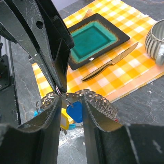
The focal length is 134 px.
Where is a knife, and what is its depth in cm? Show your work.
Position in the image: (111, 62)
Edges: (82, 81), (136, 46)
Span in the image = √((136 - 82)² + (81 - 46)²) = 64 px
Physical span ≈ 20.1 cm
Depth = focal length × physical span / span in the image = 134 × 20.1 / 64 = 42.1 cm
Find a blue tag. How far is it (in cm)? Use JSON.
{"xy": [75, 110], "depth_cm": 17.7}
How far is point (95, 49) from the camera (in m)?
0.44
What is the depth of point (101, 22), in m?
0.49
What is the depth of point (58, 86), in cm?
15.3
